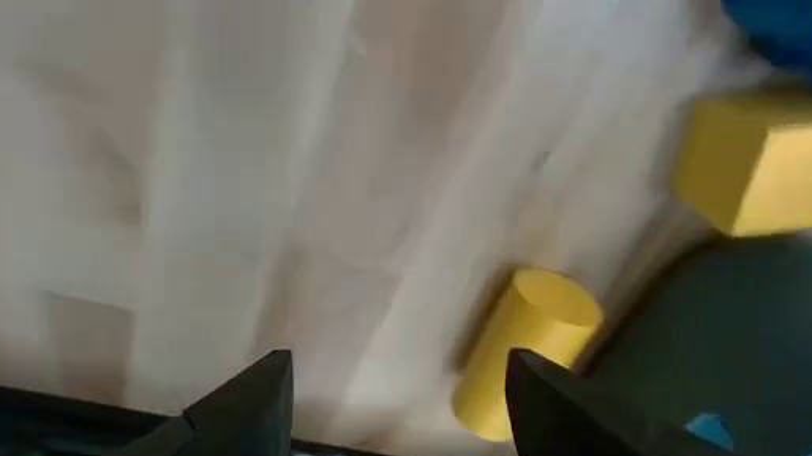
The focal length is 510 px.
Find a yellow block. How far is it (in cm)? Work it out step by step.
Pixel: (760, 179)
Opposite edges: (761, 92), (761, 234)
Span in the image = 234 - 92 = 142 px
Physical span ~ 3.8 cm
Distance = focal length * physical span / span in the image = 510 * 3.8 / 142 = 13.6 cm
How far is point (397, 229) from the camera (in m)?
0.17
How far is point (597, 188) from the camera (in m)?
0.16
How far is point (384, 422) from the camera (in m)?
0.23
